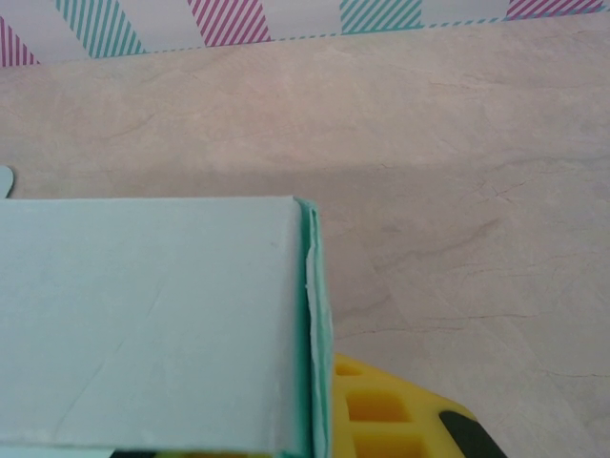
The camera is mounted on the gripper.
**Question:** depth of the spot at x=355, y=338
A. 12.1 cm
B. 23.8 cm
**Answer:** B

**Question:** Estimate the camera's range to the spot at x=300, y=168.
A. 23.1 cm
B. 16.5 cm
C. 32.3 cm
**Answer:** C

**Question:** How far apart are the spot at x=124, y=141 and the spot at x=524, y=50 in real space, point to point?
A. 40.4 cm
B. 72.0 cm
**Answer:** A

**Question:** How distant is the spot at x=172, y=47 from the spot at x=300, y=168?
A. 29.6 cm
B. 61.8 cm
**Answer:** A

**Question:** Please give distance of the spot at x=480, y=184 from the spot at x=355, y=338.
A. 7.4 cm
B. 15.0 cm
**Answer:** B

**Question:** Distance of the spot at x=480, y=184 from camera < 10 cm?
A. Yes
B. No
**Answer:** B

**Question:** How much distance separates the camera from the spot at x=172, y=47?
A. 70.2 cm
B. 48.3 cm
**Answer:** B

**Question:** how far behind the spot at x=260, y=187, depth-wise, is the spot at x=124, y=141?
A. 10.5 cm
B. 6.8 cm
**Answer:** B

